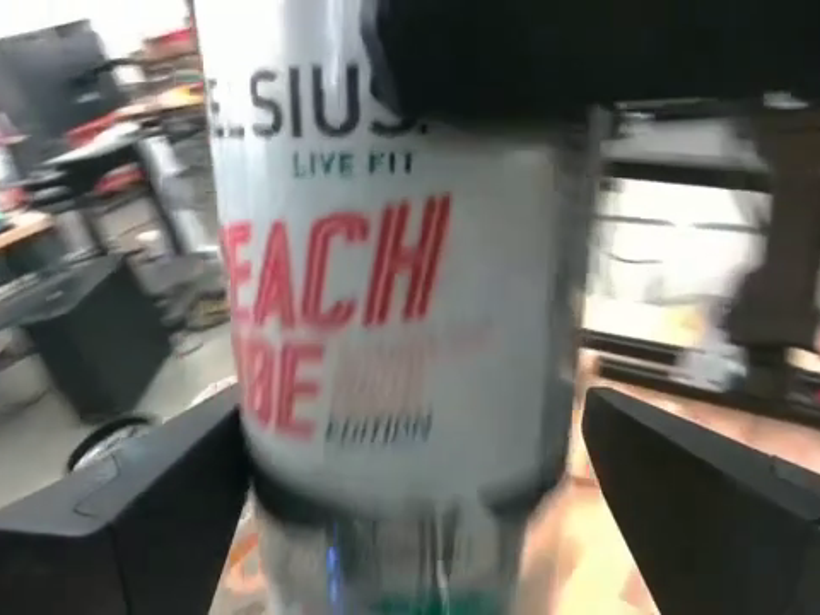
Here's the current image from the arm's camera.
How much do the fingers need to go left or right to get in line with the can @ (407, 222)?

left by 0.006 metres

